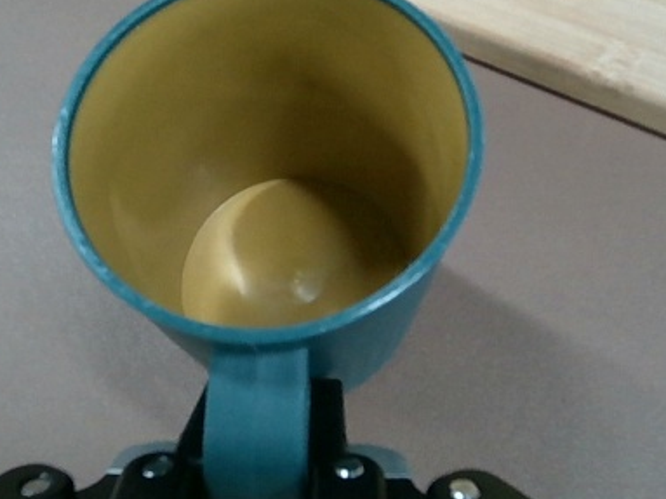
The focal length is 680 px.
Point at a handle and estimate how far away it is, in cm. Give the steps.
Location: (259, 390)
Endpoints: (204, 428), (308, 428)
Size in pixels = 308 − 204 = 104 px
Real size ≈ 1.8 cm
Depth = focal length × real size / size in pixels = 680 × 1.8 / 104 = 11.8 cm
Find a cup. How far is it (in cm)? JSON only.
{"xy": [266, 139], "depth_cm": 19.1}
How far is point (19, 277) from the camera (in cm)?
24.7
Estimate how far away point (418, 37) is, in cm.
13.6
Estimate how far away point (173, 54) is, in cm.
15.0
